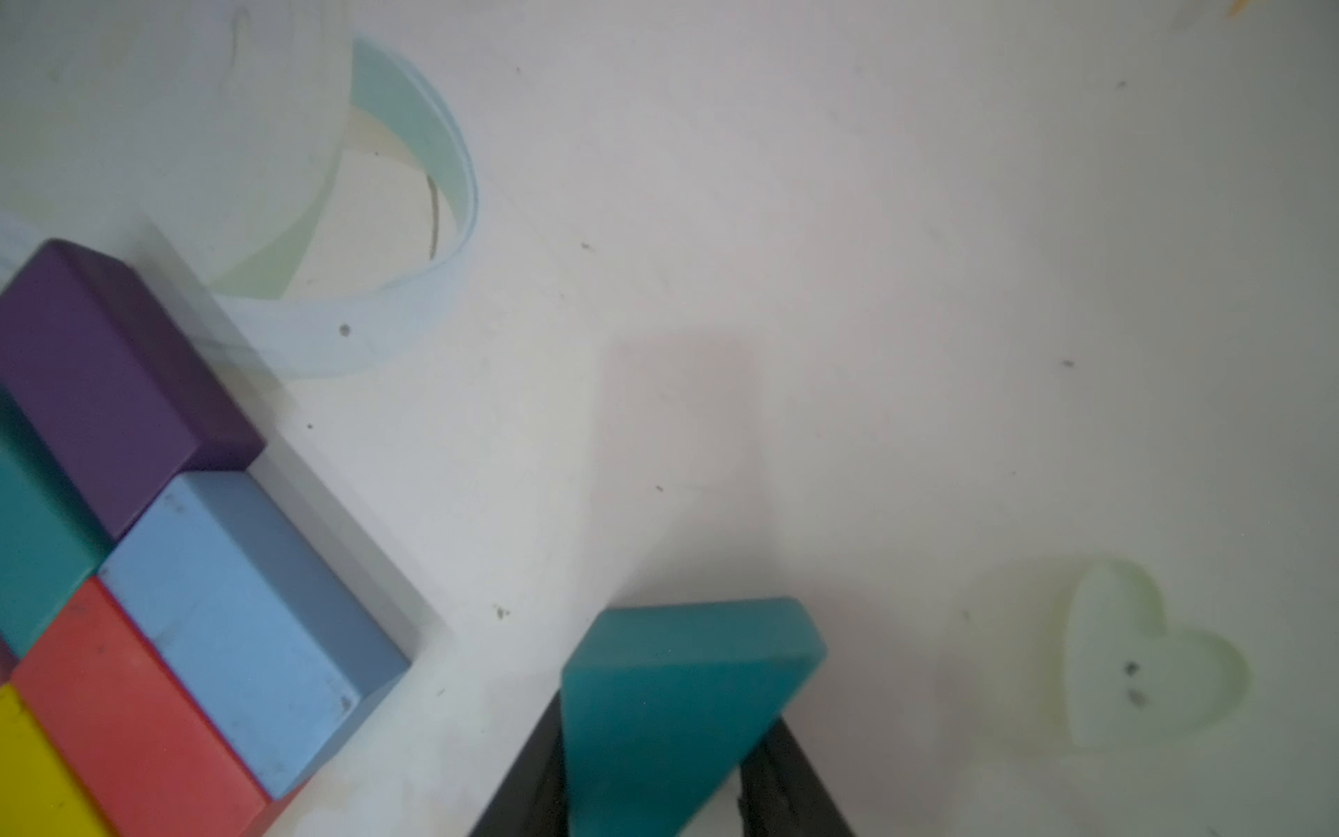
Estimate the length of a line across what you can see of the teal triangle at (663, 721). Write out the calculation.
Physical size ~ 3.4 cm
Edge pixels: (563, 728), (780, 713)
Size in the image = sqrt((780 - 563)**2 + (728 - 713)**2) = 218 px
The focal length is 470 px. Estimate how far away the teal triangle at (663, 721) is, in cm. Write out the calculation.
Depth = focal length * physical size / size in the image = 470 * 3.4 / 218 = 7.3 cm
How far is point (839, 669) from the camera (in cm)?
9.5
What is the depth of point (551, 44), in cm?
10.7
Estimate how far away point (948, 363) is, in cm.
9.5
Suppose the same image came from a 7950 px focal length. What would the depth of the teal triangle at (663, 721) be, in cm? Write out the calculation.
Depth = focal length * physical size / size in the image = 7950 * 3.4 / 218 = 124.0 cm
